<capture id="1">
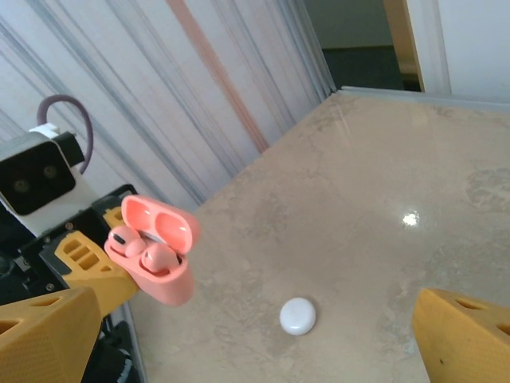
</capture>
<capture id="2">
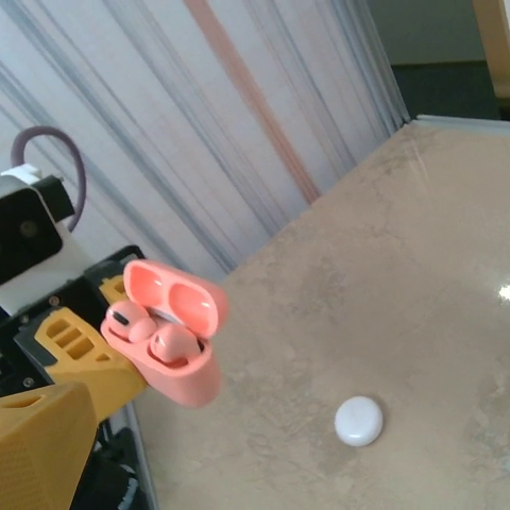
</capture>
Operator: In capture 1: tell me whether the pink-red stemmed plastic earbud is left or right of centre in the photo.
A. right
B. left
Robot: B
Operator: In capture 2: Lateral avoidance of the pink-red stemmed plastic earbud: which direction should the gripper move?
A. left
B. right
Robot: B
